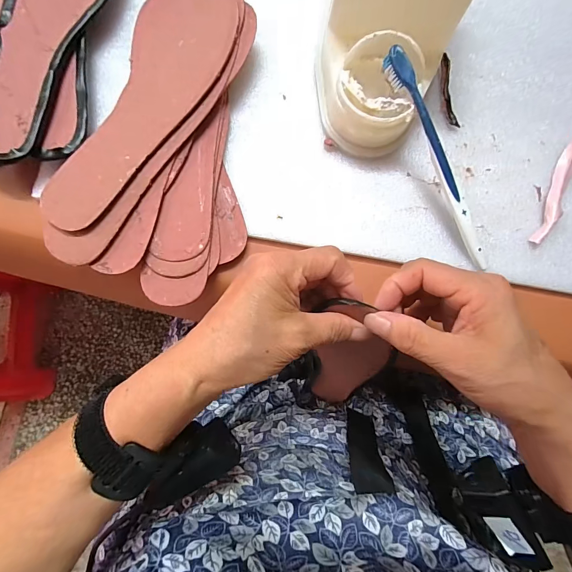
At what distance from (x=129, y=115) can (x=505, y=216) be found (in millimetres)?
326

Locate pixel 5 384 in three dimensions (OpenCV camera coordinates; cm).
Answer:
(-70.0, 24.6, 84.2)

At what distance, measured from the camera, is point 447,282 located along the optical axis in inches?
7.70

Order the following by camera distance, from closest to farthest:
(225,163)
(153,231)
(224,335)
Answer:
(224,335) → (153,231) → (225,163)

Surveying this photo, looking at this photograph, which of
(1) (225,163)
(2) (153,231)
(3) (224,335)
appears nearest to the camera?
(3) (224,335)

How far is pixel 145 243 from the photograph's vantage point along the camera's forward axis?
25.9 cm

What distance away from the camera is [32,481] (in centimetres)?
18.3

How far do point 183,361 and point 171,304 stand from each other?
0.277 feet

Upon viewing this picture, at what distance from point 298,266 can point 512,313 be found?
0.12 meters

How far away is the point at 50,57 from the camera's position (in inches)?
10.78

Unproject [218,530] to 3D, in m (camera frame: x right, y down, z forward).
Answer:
(-0.039, 0.141, 0.195)

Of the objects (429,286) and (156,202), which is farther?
(156,202)

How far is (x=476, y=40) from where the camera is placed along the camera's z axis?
32.3 cm

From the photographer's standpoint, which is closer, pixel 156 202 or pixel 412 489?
pixel 156 202

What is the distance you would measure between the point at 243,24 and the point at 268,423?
0.36m

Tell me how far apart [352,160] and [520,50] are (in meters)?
0.21

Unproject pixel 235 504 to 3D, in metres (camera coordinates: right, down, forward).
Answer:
(-0.038, 0.166, 0.255)

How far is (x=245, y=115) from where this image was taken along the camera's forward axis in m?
0.30

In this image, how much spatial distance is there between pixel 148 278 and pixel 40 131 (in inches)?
5.59

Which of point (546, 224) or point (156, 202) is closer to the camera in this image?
point (156, 202)

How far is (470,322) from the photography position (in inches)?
7.44

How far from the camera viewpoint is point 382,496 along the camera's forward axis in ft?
0.74

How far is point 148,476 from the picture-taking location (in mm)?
194
